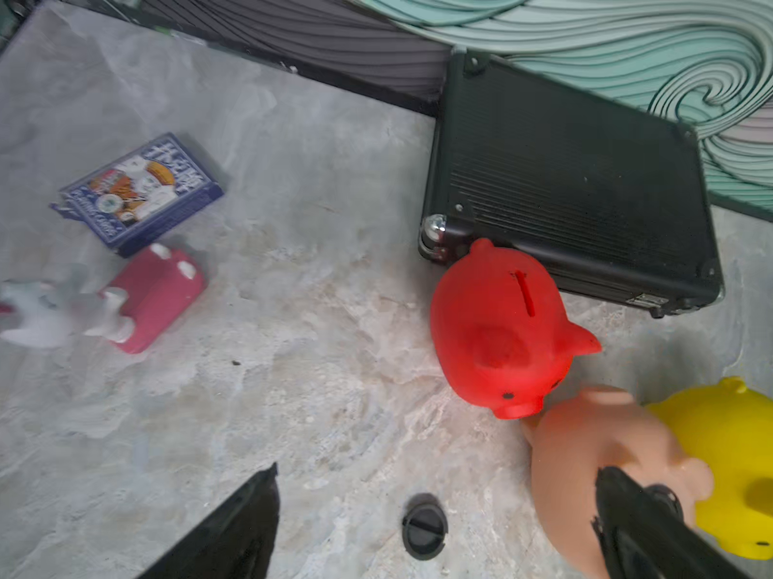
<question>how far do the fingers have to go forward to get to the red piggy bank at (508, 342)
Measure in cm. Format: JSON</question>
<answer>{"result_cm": 11.0}</answer>
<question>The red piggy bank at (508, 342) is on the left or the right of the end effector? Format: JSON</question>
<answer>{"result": "right"}</answer>
